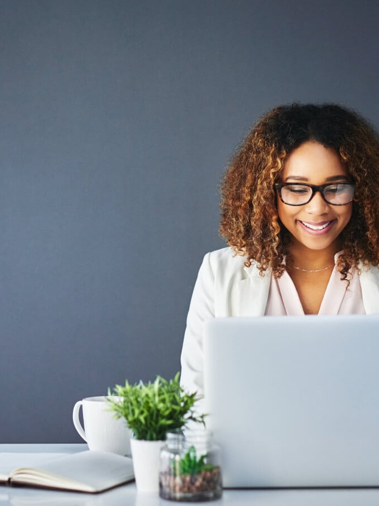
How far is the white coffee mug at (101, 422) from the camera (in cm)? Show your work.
Edges: (87, 397), (128, 456)
Real size ≈ 12.1 cm
Size in pixels = √((128 − 87)² + (456 − 397)²) = 72 px
Focal length ≈ 790 px
Depth = focal length × real size ÷ size in pixels = 790 × 12.1 ÷ 72 = 132.8 cm
